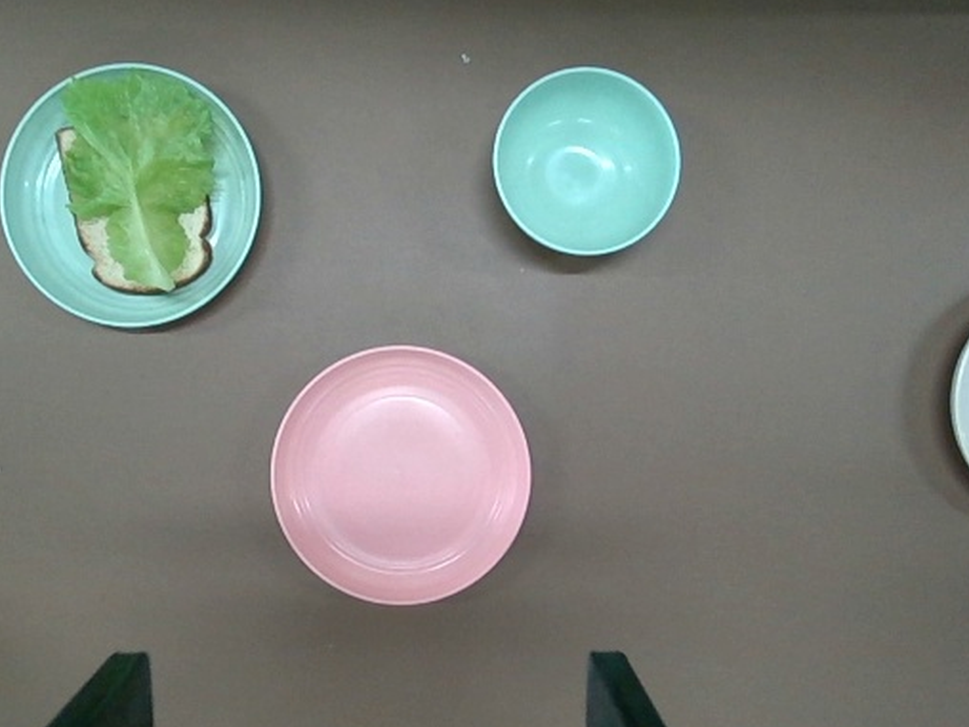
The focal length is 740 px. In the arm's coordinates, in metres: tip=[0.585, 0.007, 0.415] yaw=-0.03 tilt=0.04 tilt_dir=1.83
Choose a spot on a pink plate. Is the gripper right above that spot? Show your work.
Pink plate: at (401, 474)
Spot straight below the gripper: (411, 440)
Error right in the image ≈ -0.008 m
Error up in the image ≈ -0.026 m
Image right, in the arm's axes = (cos(yaw), sin(yaw)) = (cos(-0.03), sin(-0.03)) = (1.000, -0.030)
Image up, in the arm's axes = (-sin(yaw), cos(yaw)) = (0.030, 1.000)
Move = error right × image right + error up × image up = -0.008 × (1.000, -0.030) + (-0.026) × (0.030, 1.000) = (-0.009, -0.026) m
Goal = tip + move = (0.585, 0.007) + (-0.009, -0.026) = (0.576, -0.019) m
Distance to move = √((-0.009)² + (-0.026)²) = 0.028 m
Lined up (within 0.02 m)? 0.028 ≥ 0.02, so no
